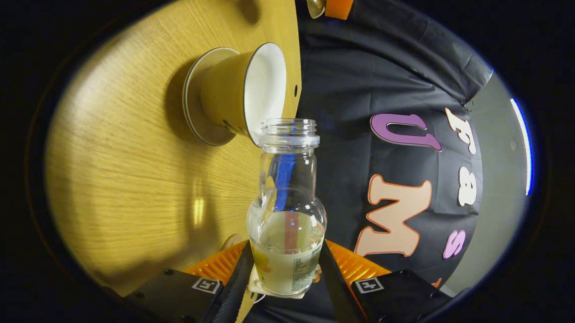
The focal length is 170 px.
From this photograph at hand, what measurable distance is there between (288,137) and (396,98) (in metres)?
0.805

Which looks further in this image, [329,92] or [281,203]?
[329,92]

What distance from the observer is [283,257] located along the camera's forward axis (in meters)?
0.082

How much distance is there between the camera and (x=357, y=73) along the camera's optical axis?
21.18 inches

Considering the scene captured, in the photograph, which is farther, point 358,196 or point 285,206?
point 358,196

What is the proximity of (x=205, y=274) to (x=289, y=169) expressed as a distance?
8.8cm

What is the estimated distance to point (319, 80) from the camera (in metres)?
0.616

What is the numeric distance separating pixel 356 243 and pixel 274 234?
554mm

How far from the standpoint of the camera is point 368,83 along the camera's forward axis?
54.7cm

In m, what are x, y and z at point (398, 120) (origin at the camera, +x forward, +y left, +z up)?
(0.579, -0.497, 0.219)

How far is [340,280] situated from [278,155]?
89 millimetres

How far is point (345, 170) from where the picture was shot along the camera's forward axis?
0.574 m

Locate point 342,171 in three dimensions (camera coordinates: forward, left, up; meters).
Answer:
(0.576, -0.206, -0.040)

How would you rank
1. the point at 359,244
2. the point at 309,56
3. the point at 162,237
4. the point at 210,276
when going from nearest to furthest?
the point at 210,276 < the point at 162,237 < the point at 359,244 < the point at 309,56

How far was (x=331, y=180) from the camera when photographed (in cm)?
57.4

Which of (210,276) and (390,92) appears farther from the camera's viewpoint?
(390,92)

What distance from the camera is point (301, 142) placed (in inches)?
3.24

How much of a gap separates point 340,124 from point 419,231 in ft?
2.052

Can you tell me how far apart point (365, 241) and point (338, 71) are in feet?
2.563

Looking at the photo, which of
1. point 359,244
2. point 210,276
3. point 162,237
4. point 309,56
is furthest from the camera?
point 309,56

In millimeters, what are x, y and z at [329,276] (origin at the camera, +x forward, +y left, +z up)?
(77, -28, -86)

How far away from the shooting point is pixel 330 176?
0.580 meters

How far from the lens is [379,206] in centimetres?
50.2
